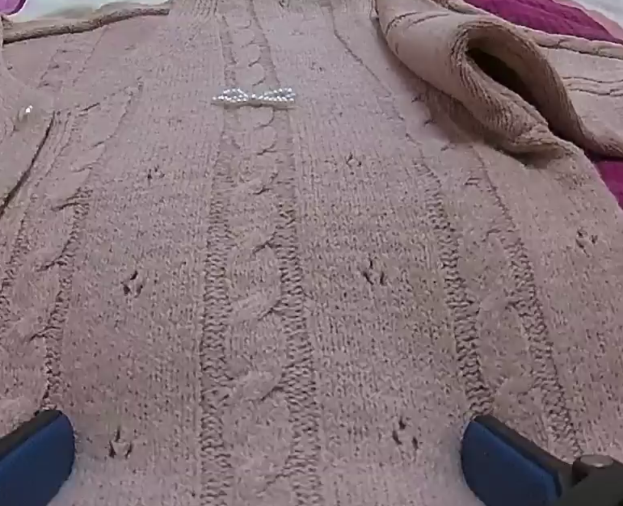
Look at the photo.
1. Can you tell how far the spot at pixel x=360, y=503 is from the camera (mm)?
123 millimetres
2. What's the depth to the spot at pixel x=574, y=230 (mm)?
186 millimetres
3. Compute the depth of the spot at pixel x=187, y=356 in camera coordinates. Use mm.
152 millimetres
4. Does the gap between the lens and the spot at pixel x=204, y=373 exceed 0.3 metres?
No
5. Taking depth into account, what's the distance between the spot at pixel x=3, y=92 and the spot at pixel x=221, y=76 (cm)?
13 centimetres
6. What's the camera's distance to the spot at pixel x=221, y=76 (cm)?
29 centimetres
